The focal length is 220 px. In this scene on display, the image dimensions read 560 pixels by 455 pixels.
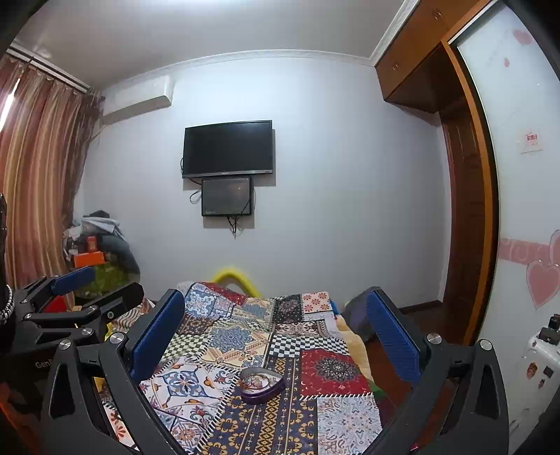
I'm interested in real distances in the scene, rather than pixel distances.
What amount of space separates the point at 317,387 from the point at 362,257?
1.461 metres

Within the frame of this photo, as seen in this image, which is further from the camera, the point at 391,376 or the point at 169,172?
the point at 169,172

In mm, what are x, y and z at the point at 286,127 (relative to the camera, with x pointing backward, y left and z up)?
(-1609, -106, 837)

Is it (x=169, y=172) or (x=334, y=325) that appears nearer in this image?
(x=334, y=325)

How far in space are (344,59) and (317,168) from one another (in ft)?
4.082

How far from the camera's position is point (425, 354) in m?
0.064

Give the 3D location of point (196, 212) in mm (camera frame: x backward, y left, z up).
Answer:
(-1671, 620, 156)

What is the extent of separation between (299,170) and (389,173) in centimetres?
79.4

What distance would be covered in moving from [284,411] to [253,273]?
1401mm

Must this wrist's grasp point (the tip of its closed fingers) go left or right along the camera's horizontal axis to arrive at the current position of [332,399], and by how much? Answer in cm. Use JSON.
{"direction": "right", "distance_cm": 11.9}

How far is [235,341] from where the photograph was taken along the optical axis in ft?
1.847

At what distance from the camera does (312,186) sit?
5.379 ft

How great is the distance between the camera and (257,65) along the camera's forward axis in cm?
156.7

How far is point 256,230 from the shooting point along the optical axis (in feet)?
5.487

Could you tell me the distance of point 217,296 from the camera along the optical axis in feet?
2.937

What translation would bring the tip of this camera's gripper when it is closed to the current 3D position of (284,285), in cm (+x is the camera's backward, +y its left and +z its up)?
(-157.3, -8.7, -39.5)

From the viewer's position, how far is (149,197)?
166.4cm

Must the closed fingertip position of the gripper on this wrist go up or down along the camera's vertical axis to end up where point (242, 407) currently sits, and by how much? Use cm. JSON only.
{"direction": "down", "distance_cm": 31.6}

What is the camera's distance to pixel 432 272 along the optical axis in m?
1.686

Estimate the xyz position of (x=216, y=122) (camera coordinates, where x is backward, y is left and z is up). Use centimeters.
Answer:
(-161.4, 47.7, 91.5)

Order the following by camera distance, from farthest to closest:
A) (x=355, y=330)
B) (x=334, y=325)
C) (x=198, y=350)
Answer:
(x=355, y=330), (x=334, y=325), (x=198, y=350)

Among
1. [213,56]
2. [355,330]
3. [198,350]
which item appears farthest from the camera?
[213,56]

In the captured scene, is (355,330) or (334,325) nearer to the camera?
(334,325)

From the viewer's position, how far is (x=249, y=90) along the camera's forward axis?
5.209 ft

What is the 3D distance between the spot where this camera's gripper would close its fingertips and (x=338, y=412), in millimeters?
359

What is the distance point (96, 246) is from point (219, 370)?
5.110 ft

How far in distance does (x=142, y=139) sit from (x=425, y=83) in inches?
99.01
